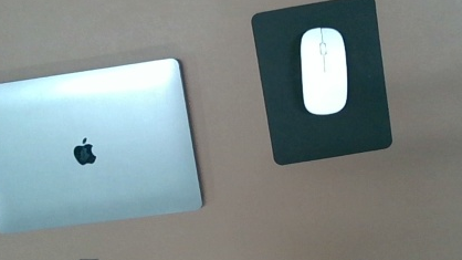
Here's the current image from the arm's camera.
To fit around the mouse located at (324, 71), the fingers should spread 0.058 metres.
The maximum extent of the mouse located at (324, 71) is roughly 0.111 metres.
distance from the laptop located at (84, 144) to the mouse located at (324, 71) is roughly 0.339 metres
